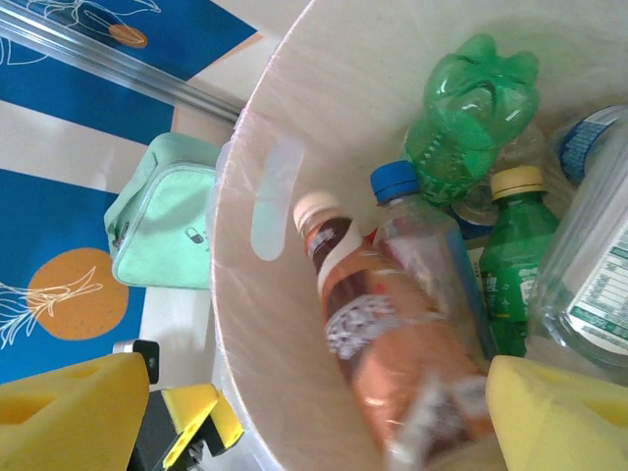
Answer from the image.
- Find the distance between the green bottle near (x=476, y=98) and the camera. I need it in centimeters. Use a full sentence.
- From the lens, the green bottle near (x=476, y=98) is about 21.4 cm away.
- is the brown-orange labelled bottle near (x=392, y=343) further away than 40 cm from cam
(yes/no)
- No
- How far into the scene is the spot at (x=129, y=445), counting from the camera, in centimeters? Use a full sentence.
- The spot at (x=129, y=445) is at a depth of 8.7 cm.
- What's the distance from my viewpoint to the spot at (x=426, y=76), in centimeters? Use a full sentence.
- The depth of the spot at (x=426, y=76) is 26.2 cm.
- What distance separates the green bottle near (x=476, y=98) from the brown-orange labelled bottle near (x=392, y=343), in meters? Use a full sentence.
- In the real scene, the green bottle near (x=476, y=98) and the brown-orange labelled bottle near (x=392, y=343) are separated by 0.144 m, point to point.
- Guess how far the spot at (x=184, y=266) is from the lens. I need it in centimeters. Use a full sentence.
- The spot at (x=184, y=266) appears at a camera distance of 67.2 cm.
